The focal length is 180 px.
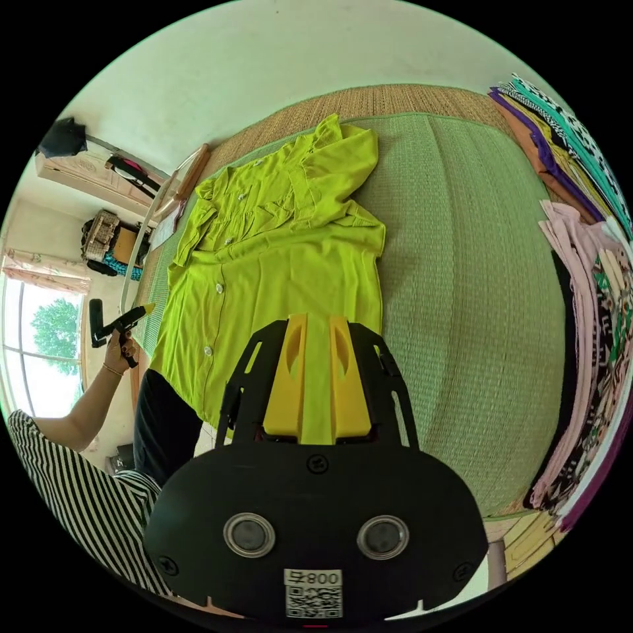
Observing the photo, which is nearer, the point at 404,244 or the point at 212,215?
the point at 404,244

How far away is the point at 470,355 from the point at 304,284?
232mm

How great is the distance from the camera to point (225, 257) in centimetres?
34.4

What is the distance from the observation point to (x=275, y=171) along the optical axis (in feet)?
1.082

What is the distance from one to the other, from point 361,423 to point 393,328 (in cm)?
16.4

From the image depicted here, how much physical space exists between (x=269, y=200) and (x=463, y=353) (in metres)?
0.411

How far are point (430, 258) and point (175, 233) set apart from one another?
822mm

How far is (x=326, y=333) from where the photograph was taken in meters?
0.238

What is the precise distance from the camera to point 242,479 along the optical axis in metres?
0.039

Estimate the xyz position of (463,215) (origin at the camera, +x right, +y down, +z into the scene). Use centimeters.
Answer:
(19.6, -14.1, 17.6)

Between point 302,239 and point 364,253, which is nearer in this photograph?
point 364,253

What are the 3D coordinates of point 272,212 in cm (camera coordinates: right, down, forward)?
(-8.6, -20.4, 30.8)

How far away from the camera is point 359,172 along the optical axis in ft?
0.781

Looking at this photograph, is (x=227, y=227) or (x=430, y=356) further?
(x=227, y=227)

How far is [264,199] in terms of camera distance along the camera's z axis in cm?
32.6

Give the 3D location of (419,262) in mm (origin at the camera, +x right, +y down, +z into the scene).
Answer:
(124, -71, 200)

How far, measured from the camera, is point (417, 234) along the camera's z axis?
0.204 m

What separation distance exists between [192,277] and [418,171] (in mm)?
539

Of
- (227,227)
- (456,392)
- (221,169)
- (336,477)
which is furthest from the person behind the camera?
(221,169)

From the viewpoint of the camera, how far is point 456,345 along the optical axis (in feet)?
0.561

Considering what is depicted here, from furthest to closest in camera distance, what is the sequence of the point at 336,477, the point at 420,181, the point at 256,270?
the point at 256,270
the point at 420,181
the point at 336,477

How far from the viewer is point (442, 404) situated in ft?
0.550

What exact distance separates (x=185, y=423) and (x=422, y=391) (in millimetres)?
628
